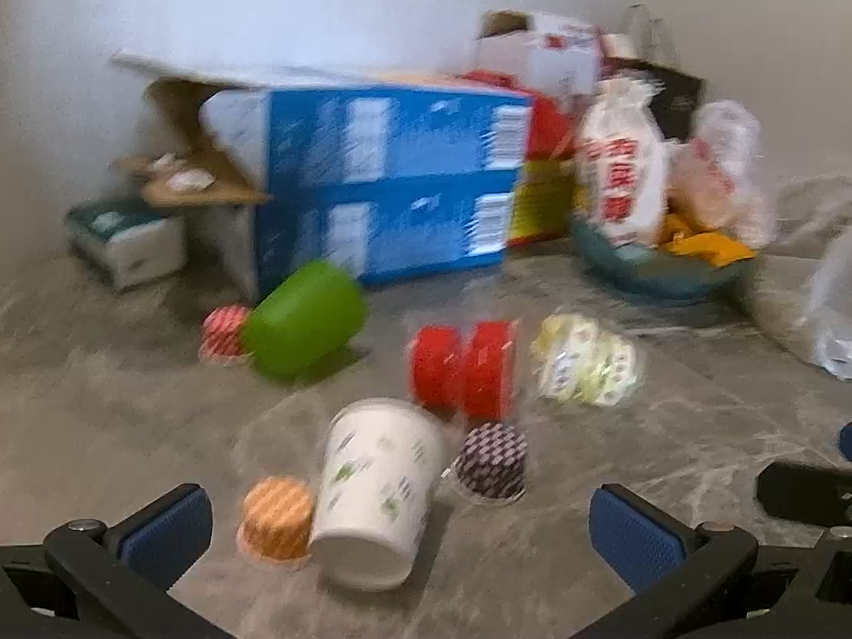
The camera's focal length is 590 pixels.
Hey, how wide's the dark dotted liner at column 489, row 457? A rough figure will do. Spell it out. Forty-three millimetres
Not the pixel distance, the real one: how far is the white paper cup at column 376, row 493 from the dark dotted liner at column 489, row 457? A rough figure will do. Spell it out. Ninety-four millimetres
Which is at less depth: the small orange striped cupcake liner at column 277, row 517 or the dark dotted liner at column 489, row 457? The small orange striped cupcake liner
